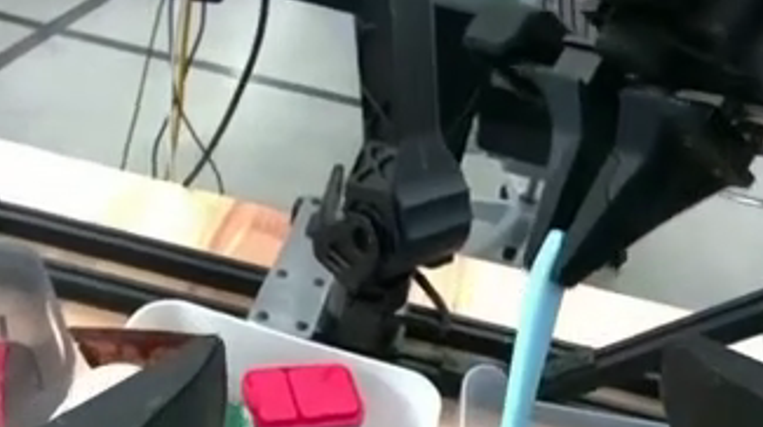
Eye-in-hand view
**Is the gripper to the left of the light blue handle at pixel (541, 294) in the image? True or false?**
true

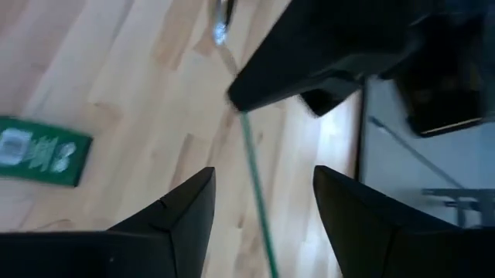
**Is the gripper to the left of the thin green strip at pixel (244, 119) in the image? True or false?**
false

